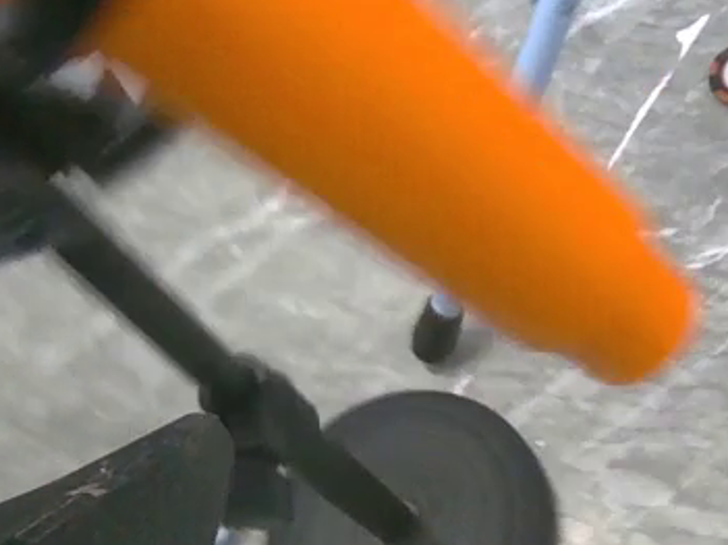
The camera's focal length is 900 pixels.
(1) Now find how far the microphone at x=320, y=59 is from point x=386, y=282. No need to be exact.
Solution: That's roughly 314 millimeters.
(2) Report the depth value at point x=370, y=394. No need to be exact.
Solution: Around 389 millimeters.
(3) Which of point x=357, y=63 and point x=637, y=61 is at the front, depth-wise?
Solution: The closer one is point x=357, y=63.
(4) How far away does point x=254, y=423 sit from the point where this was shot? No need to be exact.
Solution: Close to 223 millimeters.
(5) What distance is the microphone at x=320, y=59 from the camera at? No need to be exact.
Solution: Approximately 105 millimeters.
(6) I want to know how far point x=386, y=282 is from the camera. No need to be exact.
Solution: The depth is 416 millimeters.
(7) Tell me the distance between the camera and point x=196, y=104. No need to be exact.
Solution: I'd say 106 millimeters.
